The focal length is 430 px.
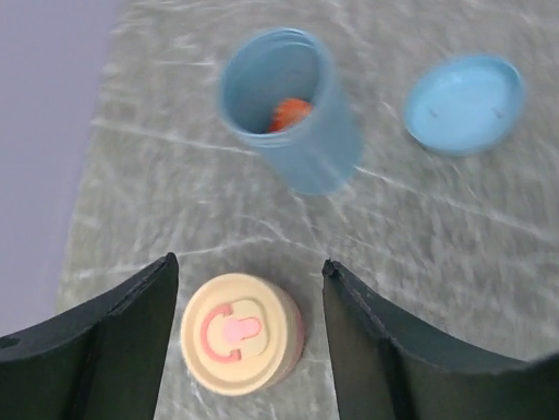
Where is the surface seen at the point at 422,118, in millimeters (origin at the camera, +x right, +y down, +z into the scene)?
(155, -99, 469)

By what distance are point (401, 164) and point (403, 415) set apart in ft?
1.41

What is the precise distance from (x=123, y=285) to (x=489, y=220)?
1.303ft

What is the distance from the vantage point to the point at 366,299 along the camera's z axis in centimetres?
10.7

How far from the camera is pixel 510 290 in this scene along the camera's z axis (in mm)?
400

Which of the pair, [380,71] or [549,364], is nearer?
[549,364]

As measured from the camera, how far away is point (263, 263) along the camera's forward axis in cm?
49.1

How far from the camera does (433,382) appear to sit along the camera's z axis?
53mm

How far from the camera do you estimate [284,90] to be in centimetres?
45.7

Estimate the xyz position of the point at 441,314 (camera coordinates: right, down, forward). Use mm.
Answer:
(157, 101, 414)

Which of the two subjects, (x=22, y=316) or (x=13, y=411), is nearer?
(x=13, y=411)

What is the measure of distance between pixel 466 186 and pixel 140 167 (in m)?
0.42

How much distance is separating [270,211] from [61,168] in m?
0.32

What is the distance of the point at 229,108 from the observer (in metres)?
0.40

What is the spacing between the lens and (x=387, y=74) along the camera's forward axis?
0.51 metres

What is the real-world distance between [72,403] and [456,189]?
17.09 inches

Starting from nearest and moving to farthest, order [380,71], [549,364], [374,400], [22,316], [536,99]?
[549,364], [374,400], [536,99], [380,71], [22,316]

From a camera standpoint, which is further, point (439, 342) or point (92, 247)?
point (92, 247)

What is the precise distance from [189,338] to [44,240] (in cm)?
28.9

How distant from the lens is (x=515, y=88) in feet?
1.37

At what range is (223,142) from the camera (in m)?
0.56

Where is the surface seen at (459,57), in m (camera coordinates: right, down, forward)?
(0.200, -0.170, 0.481)

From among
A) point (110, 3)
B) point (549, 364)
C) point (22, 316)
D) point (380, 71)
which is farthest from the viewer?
point (110, 3)
